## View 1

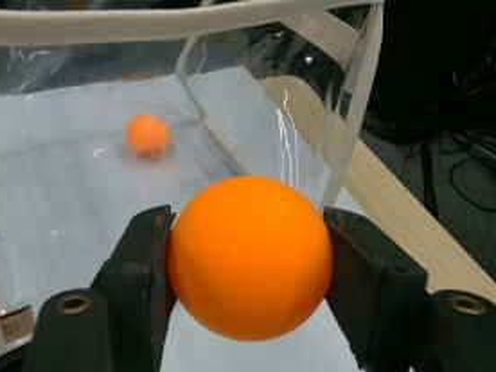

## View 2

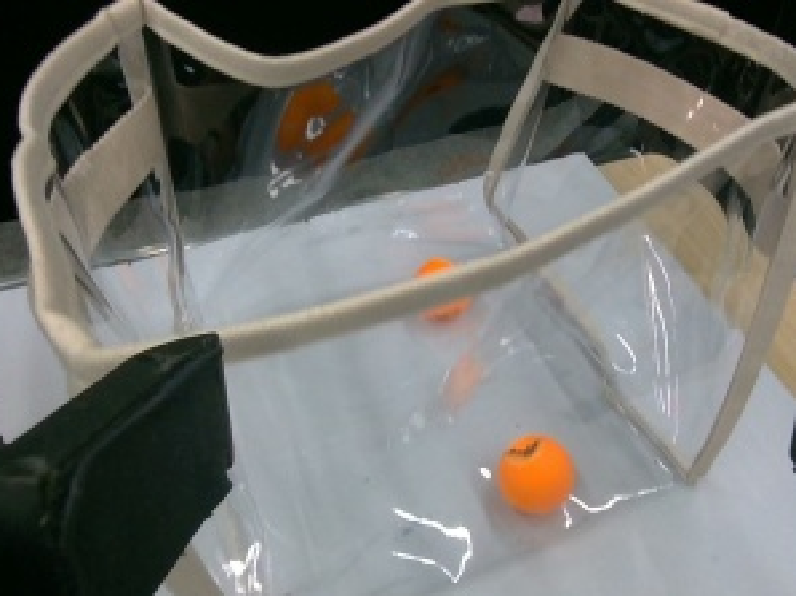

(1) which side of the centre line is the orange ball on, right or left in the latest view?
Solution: right
